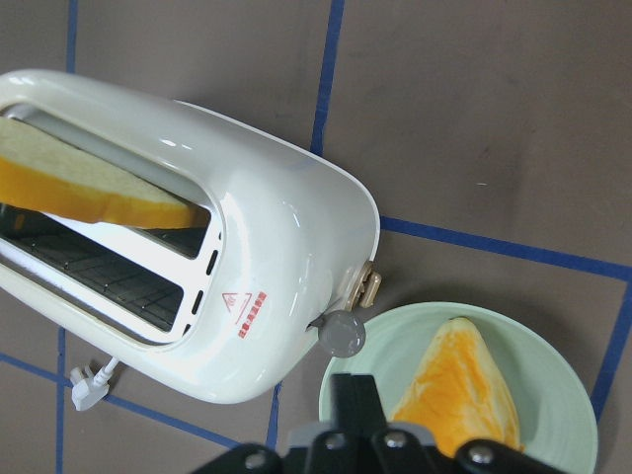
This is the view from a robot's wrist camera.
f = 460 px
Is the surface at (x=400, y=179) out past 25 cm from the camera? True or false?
true

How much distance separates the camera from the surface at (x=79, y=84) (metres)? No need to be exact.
0.24 m

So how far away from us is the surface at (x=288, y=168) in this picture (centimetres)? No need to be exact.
23 cm

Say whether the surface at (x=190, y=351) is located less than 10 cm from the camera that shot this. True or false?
false

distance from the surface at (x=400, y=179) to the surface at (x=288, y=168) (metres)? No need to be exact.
0.13 m

